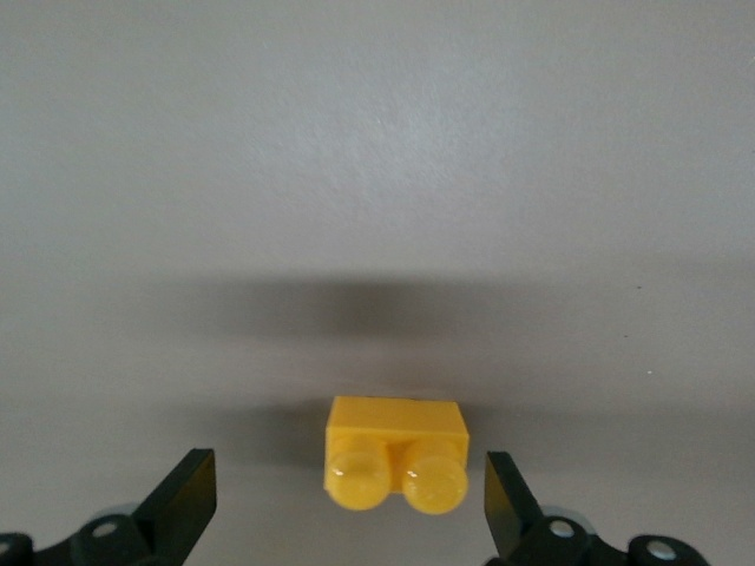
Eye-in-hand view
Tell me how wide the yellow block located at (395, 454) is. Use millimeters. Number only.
64
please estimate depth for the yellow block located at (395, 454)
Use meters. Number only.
0.204
